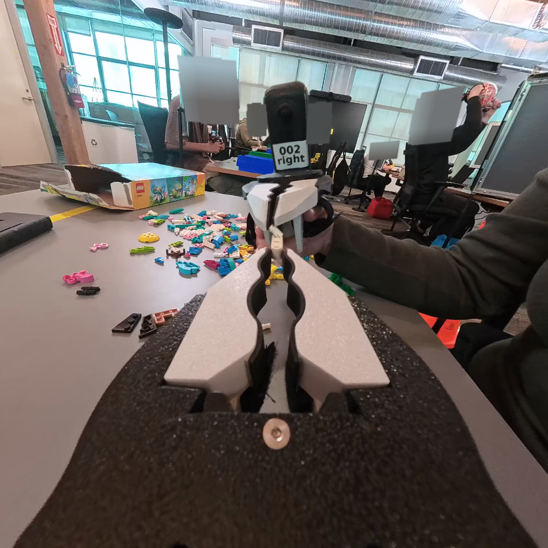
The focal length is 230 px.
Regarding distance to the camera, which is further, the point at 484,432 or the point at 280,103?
the point at 280,103

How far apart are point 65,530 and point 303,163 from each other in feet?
0.982

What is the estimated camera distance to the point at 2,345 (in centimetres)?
18.1

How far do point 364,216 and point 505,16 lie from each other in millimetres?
3328

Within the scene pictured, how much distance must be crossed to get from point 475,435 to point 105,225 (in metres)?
0.547

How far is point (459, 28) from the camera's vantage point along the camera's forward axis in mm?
3842

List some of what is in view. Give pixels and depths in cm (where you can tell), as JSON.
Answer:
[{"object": "grey table", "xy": [89, 370], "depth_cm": 17.3}, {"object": "tiny white stud", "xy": [266, 325]}, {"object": "opened cardboard set box", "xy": [142, 189], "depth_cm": 49.6}]

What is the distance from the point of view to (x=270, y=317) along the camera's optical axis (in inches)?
10.09

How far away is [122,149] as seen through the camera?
373.9 cm

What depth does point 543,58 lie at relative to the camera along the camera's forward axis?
4005mm

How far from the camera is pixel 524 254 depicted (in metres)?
0.272

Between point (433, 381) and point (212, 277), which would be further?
point (212, 277)

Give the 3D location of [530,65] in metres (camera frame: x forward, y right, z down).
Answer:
(4.251, 4.737, -3.861)

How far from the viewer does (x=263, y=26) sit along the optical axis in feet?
15.848

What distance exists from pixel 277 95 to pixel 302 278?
8.40 inches

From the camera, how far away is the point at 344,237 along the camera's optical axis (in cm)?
31.4

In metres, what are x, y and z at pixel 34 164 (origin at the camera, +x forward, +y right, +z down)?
(3.647, -3.792, -1.732)

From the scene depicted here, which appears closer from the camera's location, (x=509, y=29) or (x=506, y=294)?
(x=506, y=294)
